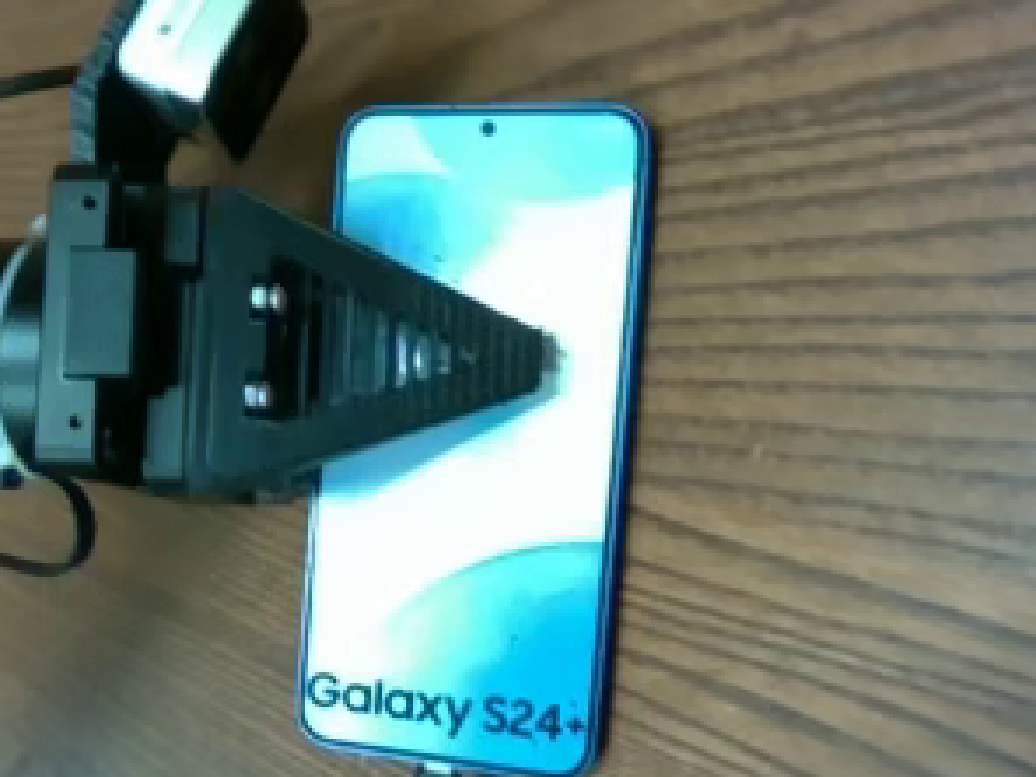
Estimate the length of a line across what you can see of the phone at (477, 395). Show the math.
Actual span: about 16.2 cm
Opposite edges: (447, 761), (501, 105)
Span in the image = sqrt((501 - 447)^2 + (761 - 105)^2) = 658 px
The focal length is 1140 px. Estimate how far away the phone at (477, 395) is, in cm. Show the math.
Depth = focal length * actual span / span in the image = 1140 * 16.2 / 658 = 28.1 cm
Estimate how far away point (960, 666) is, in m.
0.215
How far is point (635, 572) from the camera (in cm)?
26.6
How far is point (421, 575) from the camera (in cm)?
28.8
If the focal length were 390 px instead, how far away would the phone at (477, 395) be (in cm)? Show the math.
Depth = focal length * actual span / span in the image = 390 * 16.2 / 658 = 9.6 cm
